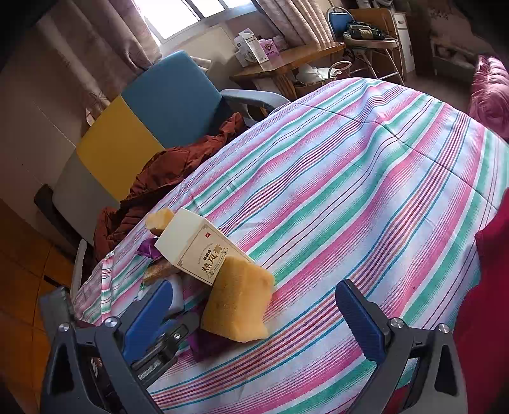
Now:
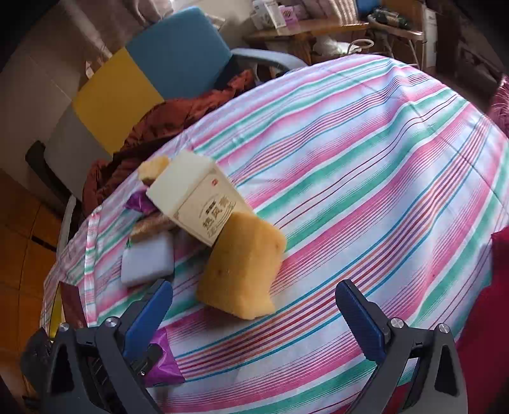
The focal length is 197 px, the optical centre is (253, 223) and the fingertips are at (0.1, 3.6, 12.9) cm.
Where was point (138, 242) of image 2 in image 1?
[151, 284]
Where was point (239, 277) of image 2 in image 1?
[232, 309]
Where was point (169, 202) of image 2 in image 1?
[172, 253]
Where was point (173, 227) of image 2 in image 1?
[179, 271]
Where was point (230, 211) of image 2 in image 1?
[223, 256]
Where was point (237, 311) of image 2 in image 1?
[232, 335]
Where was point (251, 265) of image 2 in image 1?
[240, 299]
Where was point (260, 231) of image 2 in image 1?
[246, 272]
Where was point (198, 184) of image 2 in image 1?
[195, 238]
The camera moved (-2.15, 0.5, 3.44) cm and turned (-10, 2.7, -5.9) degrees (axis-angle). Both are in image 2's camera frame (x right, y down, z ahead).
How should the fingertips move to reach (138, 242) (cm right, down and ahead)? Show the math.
Same point in image 1: (151, 284)
Lens distortion: too large to triangulate
Depth ≈ 24.8 cm
Right of the camera ≈ -16.6 cm
Down from the camera ≈ 2.7 cm
Offset = (right, down, depth) − fingertips = (-16.6, 2.7, 24.8) − (0.1, 3.6, 12.9) = (-16.7, -0.9, 11.9) cm
Between the fingers? no
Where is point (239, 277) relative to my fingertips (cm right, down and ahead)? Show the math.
Same point in image 1: (232, 309)
Lens distortion: too large to triangulate
Depth ≈ 13.4 cm
Right of the camera = (x − centre x) × depth ÷ focal length = (239 − 253) × 13.4 ÷ 197 = -1.0 cm
Down from the camera = (y − centre y) × depth ÷ focal length = (277 − 223) × 13.4 ÷ 197 = 3.7 cm
Offset = (right, down, depth) − fingertips = (-1.0, 3.7, 13.4) − (0.1, 3.6, 12.9) = (-1.1, 0.1, 0.5) cm
Between the fingers? yes
